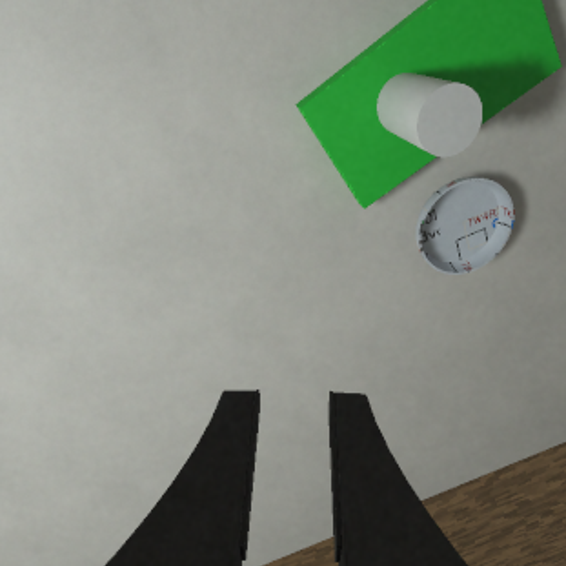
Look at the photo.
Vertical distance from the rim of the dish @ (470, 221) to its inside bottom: 11 mm
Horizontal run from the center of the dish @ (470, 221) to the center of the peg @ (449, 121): 90 mm
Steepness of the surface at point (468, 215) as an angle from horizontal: 0°
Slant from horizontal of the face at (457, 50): 0°
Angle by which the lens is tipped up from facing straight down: 27°
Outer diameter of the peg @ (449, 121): 31 mm
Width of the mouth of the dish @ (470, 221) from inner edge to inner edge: 61 mm
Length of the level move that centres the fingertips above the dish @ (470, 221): 154 mm
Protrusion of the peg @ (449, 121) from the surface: 58 mm
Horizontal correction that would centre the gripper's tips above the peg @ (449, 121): 97 mm
